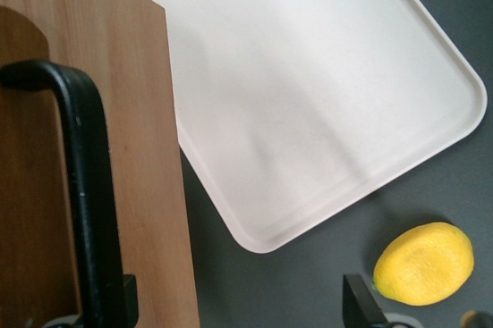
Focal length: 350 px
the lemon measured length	3.3in
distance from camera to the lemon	10.9in
